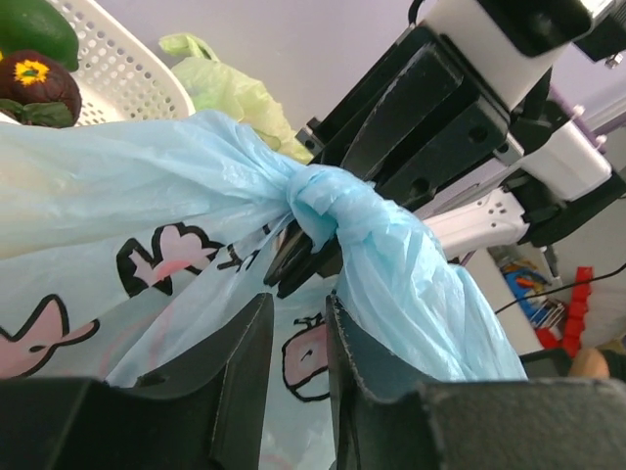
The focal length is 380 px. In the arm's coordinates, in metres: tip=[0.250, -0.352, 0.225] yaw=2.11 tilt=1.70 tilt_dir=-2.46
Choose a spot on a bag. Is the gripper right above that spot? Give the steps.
Bag: pixel (142, 227)
Spot straight below the gripper: (298, 301)
Gap right in the image ≈ -0.056 m
Gap up in the image ≈ 0.023 m
Image right, in the arm's axes = (cos(yaw), sin(yaw)) = (cos(2.11), sin(2.11)) = (-0.513, 0.858)
Image up, in the arm's axes = (-sin(yaw), cos(yaw)) = (-0.858, -0.513)
Move = gap right × image right + gap up × image up = -0.056 × (-0.513, 0.858) + 0.023 × (-0.858, -0.513) = (0.009, -0.060) m
New position = tip + move = (0.250, -0.352) + (0.009, -0.060) = (0.259, -0.412) m
Length of the move = √(0.009² + (-0.060)²) = 0.061 m
Lined up (within 0.02 m)? 0.061 ≥ 0.02, so no
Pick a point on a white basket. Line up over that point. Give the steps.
White basket: pixel (124, 83)
Spot straight below the gripper: (298, 301)
Gap right in the image ≈ -0.134 m
Gap up in the image ≈ 0.369 m
Image right, in the arm's axes = (cos(yaw), sin(yaw)) = (cos(2.11), sin(2.11)) = (-0.513, 0.858)
Image up, in the arm's axes = (-sin(yaw), cos(yaw)) = (-0.858, -0.513)
Move = gap right × image right + gap up × image up = -0.134 × (-0.513, 0.858) + 0.369 × (-0.858, -0.513) = (-0.248, -0.304) m
New position = tip + move = (0.250, -0.352) + (-0.248, -0.304) = (0.002, -0.656) m
Length of the move = √((-0.248)² + (-0.304)²) = 0.392 m
Lined up before the move (within 0.02 m)? 0.392 ≥ 0.02, so no
